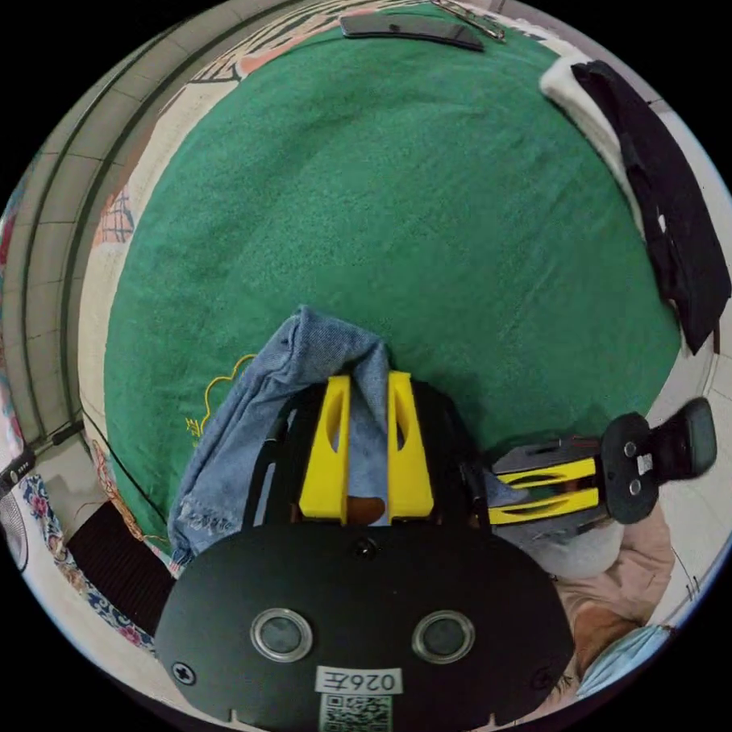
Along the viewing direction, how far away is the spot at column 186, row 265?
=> Roughly 6.7 in from the viewpoint.
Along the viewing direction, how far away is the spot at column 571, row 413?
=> Roughly 6.1 in from the viewpoint.
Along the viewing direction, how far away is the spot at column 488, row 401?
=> Roughly 6.6 in from the viewpoint.
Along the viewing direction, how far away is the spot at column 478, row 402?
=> Roughly 6.6 in from the viewpoint.
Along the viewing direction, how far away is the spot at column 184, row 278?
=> Roughly 6.8 in from the viewpoint.
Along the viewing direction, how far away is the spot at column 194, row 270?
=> Roughly 6.7 in from the viewpoint.
